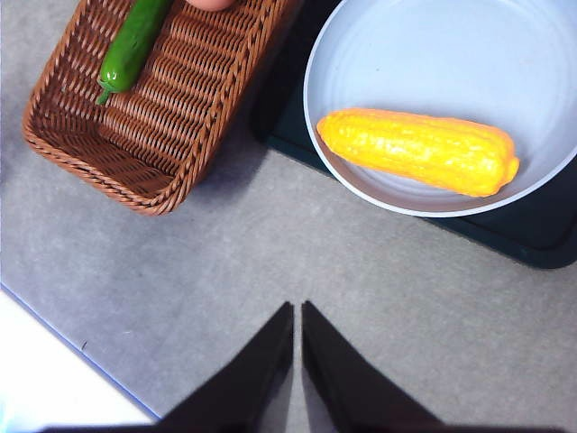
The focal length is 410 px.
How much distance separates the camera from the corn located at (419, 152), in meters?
0.269 m from the camera.
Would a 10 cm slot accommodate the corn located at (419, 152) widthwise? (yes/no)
yes
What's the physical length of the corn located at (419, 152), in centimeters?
around 14.1 cm
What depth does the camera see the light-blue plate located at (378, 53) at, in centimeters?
Close to 33.1 cm.
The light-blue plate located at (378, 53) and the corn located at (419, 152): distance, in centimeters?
Approximately 11.0 cm.
